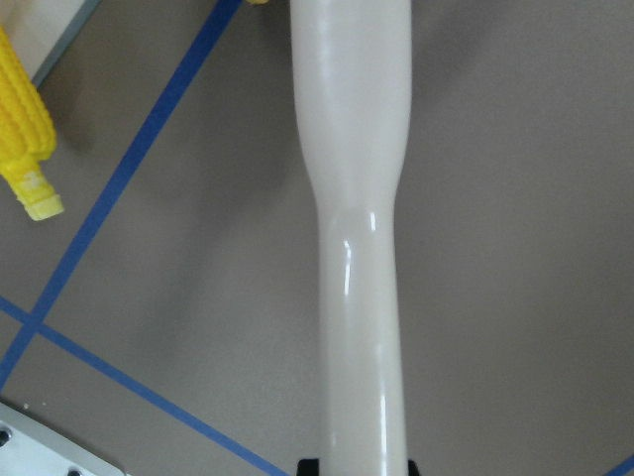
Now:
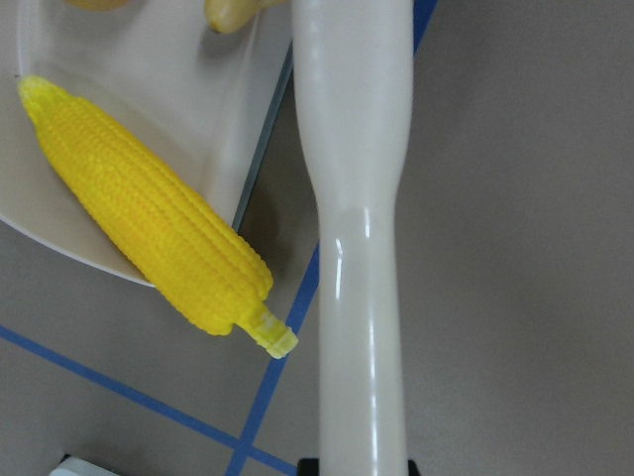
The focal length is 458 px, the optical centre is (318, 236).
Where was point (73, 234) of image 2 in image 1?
out of view
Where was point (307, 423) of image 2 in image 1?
[104, 307]
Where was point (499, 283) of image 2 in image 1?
[304, 201]
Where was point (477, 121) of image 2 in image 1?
hidden
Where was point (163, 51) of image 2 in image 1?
out of view
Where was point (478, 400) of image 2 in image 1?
[269, 307]
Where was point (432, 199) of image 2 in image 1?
[257, 106]
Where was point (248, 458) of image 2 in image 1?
[36, 334]
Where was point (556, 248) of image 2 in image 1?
hidden
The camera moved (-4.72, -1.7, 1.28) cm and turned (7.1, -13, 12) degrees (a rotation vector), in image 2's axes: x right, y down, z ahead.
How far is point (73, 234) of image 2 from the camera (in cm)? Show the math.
In image 1: out of view, so can't triangulate
Depth ≈ 25.4 cm
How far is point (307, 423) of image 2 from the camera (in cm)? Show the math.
In image 1: (104, 307)
Lens distortion: small
Without the rotation = (104, 307) rotated by (-7.1, 13, -12) degrees = (239, 390)
Disparity in x = 239 - 307 = -68 px
Pixels from centre = 239 - 318 = -79 px
Depth = (focal length * move right - pixels from centre * move ahead) / disparity = (458 * (-4.72) - (-79) * 1.28) / (-68) = (-2161.76 - (-101.12)) / (-68) = -2060.64 / (-68) = 30.3 cm
